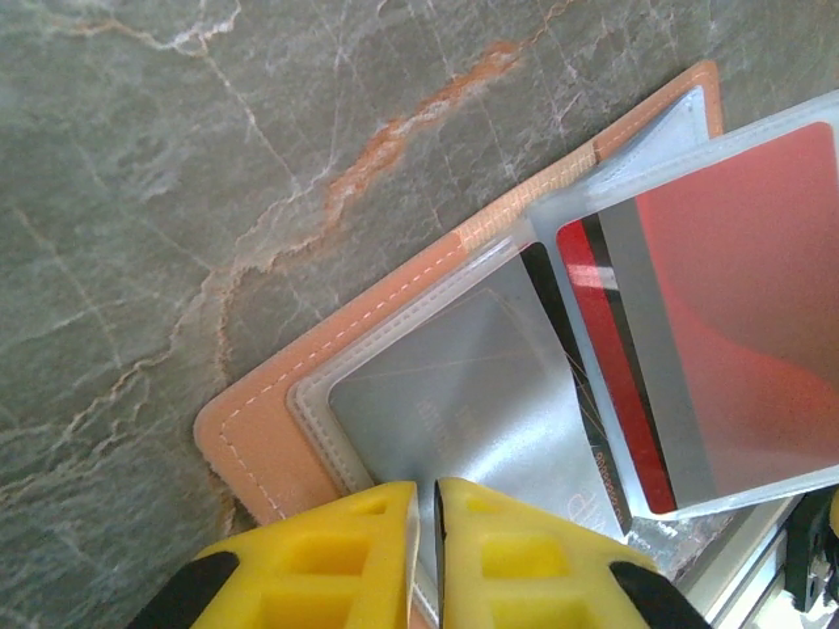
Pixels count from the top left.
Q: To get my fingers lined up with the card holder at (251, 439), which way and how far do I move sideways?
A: Left: 2.7cm.
